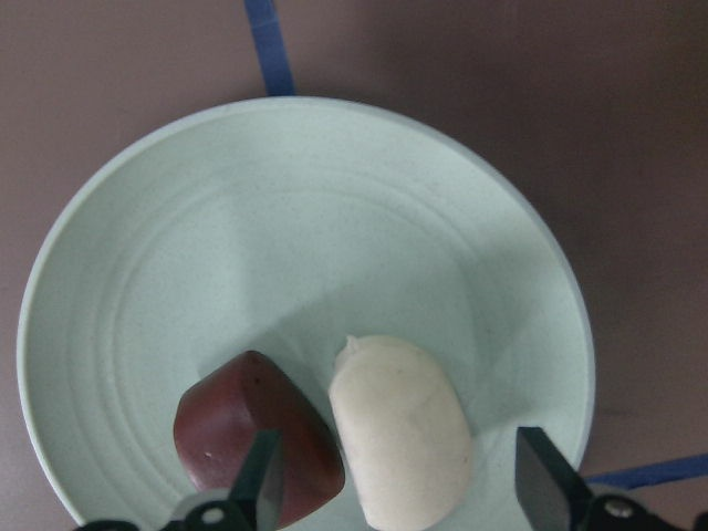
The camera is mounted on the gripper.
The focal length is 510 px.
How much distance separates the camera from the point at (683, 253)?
18.7 cm.
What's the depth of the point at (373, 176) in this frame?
17.8 cm.
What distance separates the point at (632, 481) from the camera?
20.7 cm.
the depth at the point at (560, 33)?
17.3 cm.
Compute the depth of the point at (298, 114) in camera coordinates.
15.8 cm.
